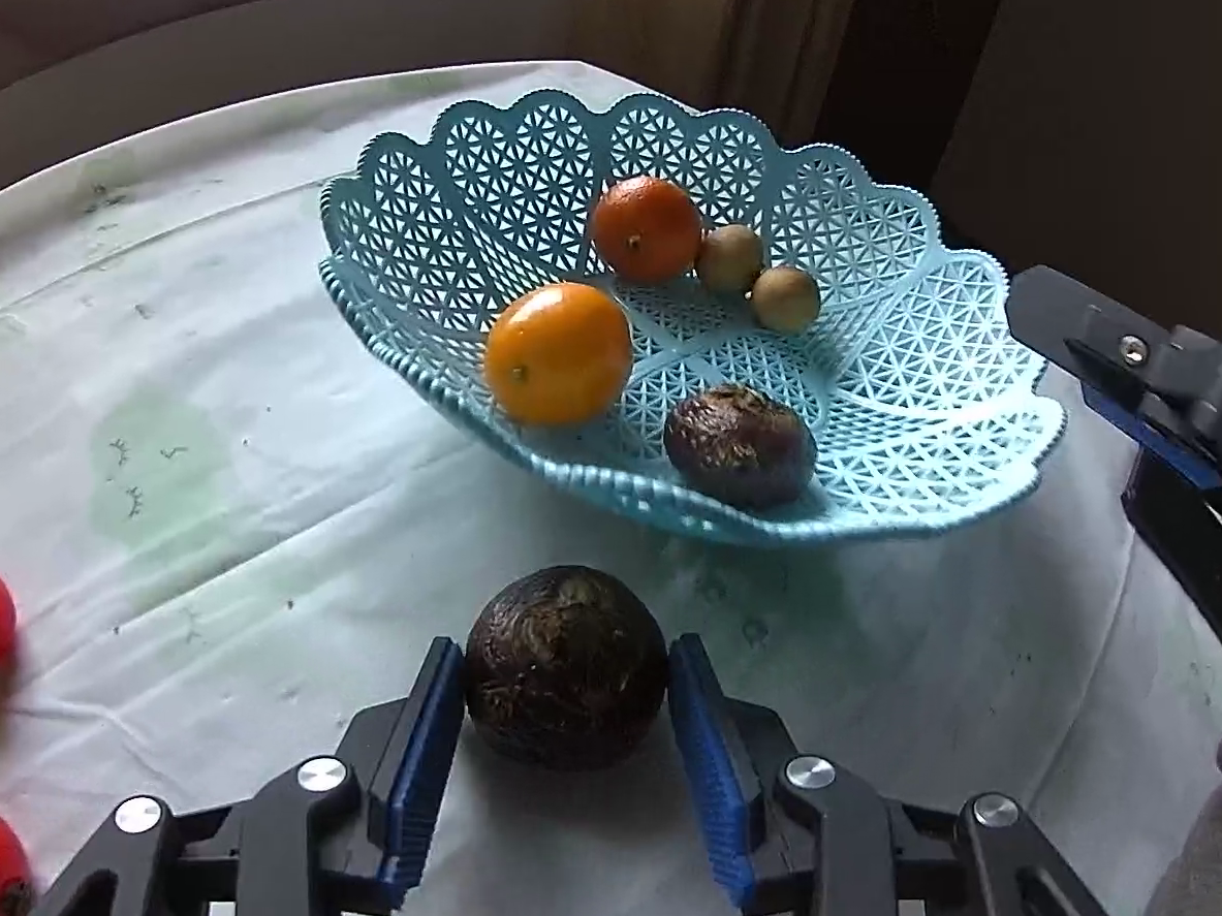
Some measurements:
For the dark brown wrinkled fruit at pixel 565,683 to reach the blue lattice basket at pixel 935,388, which depth direction relative to the camera is needed: farther or closer?
A: farther
B: closer
A
For a robot that picked up the blue lattice basket at pixel 935,388, which way would it carry it to reach the dark brown wrinkled fruit at pixel 565,683, left or right in the frame?
A: left
B: right
A
If the robot picked up the blue lattice basket at pixel 935,388 and carried it over to the dark brown wrinkled fruit at pixel 565,683, would it move up or down in the image?
A: down
B: up
A
Is the dark brown wrinkled fruit at pixel 565,683 wider than a width of 50mm?
A: Yes
B: No
B
